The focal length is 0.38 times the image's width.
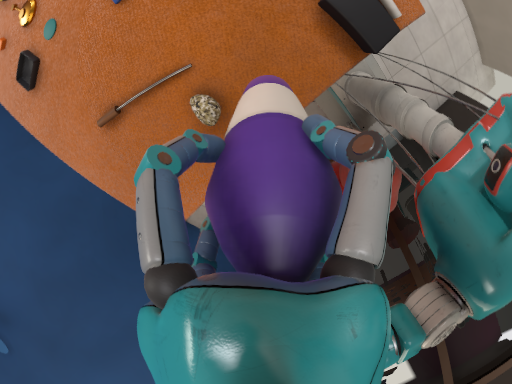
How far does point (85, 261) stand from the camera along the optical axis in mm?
848

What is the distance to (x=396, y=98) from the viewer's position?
0.47m

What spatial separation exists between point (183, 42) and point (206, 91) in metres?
0.11

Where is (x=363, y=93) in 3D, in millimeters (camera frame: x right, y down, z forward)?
(426, -391, 628)

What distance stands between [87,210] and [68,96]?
1097 millimetres

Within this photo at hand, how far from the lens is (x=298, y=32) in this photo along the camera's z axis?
0.893ft

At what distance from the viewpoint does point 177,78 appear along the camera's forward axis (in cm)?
32.3

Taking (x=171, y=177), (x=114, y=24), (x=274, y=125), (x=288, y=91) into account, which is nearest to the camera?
(x=171, y=177)

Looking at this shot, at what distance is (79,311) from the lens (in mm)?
640

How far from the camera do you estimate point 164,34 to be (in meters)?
0.26

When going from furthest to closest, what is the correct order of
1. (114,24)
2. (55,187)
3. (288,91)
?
(55,187) > (114,24) > (288,91)

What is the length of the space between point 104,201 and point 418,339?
172.9 centimetres

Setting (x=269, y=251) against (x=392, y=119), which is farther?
(x=392, y=119)

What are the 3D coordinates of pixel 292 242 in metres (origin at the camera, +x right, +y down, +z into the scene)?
(0.013, 0.018, 0.066)

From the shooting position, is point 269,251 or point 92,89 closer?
point 269,251

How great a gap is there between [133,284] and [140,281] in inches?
2.33

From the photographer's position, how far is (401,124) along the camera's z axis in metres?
0.46

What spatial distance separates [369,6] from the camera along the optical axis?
18.7cm

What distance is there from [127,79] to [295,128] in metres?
0.42

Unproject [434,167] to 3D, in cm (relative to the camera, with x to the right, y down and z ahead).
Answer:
(33.8, -4.6, 26.0)

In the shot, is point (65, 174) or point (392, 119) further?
point (65, 174)

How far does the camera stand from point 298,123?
105 millimetres

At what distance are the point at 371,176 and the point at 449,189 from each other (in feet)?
1.10
